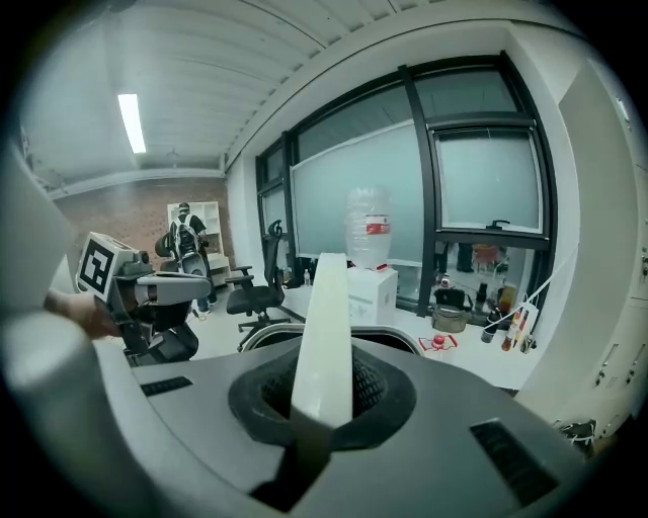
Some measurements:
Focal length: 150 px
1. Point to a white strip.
(324, 323)
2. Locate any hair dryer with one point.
I don't see the hair dryer anywhere in the frame.
